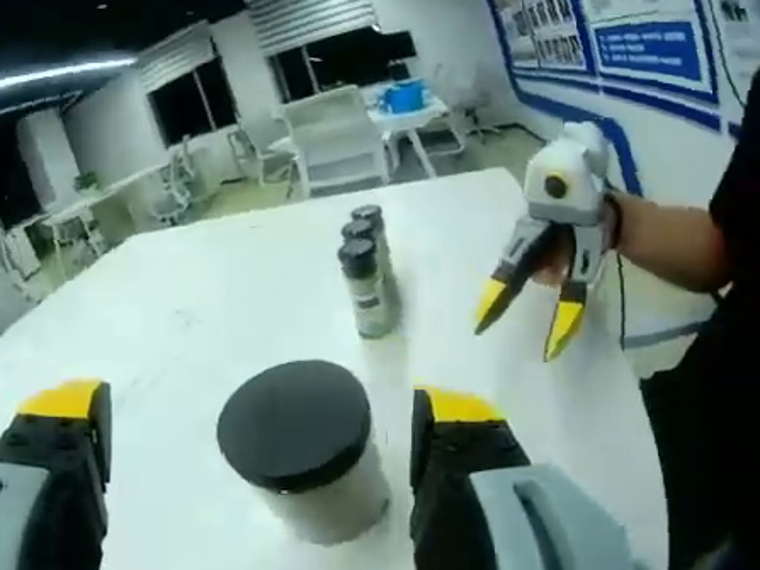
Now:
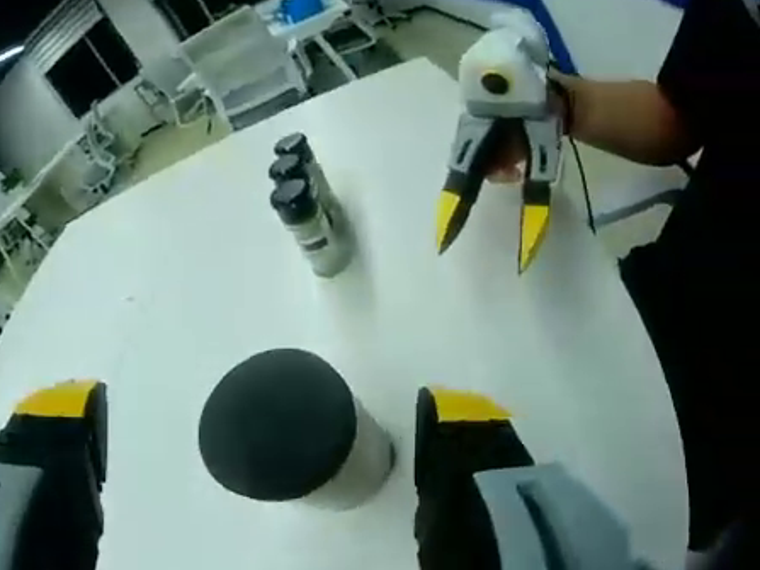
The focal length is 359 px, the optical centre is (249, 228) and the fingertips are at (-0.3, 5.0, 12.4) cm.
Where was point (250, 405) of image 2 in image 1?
[276, 400]
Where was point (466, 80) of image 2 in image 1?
[531, 180]
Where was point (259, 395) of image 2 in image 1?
[287, 392]
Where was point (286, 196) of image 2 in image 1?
[353, 251]
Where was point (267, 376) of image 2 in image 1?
[299, 379]
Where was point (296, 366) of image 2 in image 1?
[329, 374]
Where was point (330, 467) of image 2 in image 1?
[339, 467]
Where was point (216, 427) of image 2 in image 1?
[238, 413]
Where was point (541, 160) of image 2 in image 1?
[583, 263]
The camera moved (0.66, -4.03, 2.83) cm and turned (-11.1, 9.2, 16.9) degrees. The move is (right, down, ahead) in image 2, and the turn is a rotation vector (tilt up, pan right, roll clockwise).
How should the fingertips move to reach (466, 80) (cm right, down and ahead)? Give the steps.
In image 1: (531, 180)
Lens distortion: too large to triangulate
Estimated depth ≈ 23.3 cm
Right of the camera ≈ 17.5 cm
Down from the camera ≈ -11.9 cm
From the fingertips = (right, down, depth) − fingertips = (17.5, -11.9, 23.3) − (-0.3, 5.0, 12.4) = (17.8, -16.9, 10.9) cm
If I closed now, would that point be between the fingertips? no
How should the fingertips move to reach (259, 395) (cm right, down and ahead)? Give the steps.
In image 1: (287, 392)
Lens distortion: small
Without the rotation = (287, 392) rotated by (11.1, -9.2, -16.9) degrees = (262, 305)
Shift in y = 305 − 395 = -90 px
Pixels from centre = 305 − 228 = 77 px
Depth = (focal length × move down − pixels from centre × move ahead) ÷ shift = (359 × (-4.03) − 77 × 2.83) ÷ (-90) = (-1446.77 − 217.91) ÷ (-90) = -1664.68 ÷ (-90) = 18.5 cm
Right of the camera ≈ 0.5 cm
Down from the camera ≈ 9.3 cm
From the fingertips = (right, down, depth) − fingertips = (0.5, 9.3, 18.5) − (-0.3, 5.0, 12.4) = (0.8, 4.3, 6.1) cm
If I closed now, would that point be between the fingertips? no
